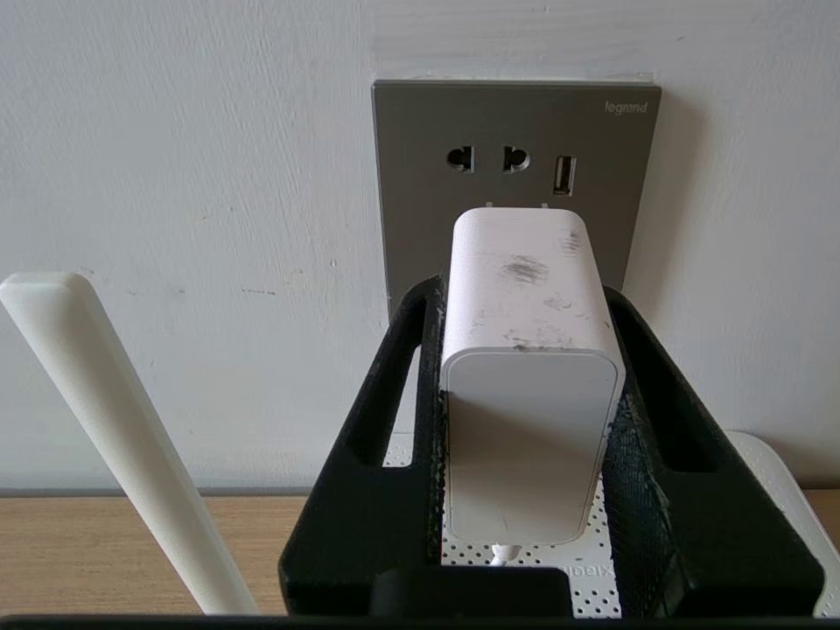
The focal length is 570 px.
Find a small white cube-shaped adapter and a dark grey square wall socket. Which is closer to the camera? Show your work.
Small white cube-shaped adapter: at (528, 385), depth ~ 9.2 cm
Dark grey square wall socket: at (430, 202), depth ~ 18.3 cm
Compare the depths: 9.2 < 18.3
Answer: small white cube-shaped adapter
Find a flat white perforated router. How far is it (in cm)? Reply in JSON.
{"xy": [788, 491], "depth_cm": 22.4}
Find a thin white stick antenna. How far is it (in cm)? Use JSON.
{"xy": [123, 445], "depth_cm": 11.6}
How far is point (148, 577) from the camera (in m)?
0.236
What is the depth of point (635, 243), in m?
0.201
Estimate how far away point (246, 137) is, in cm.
17.7
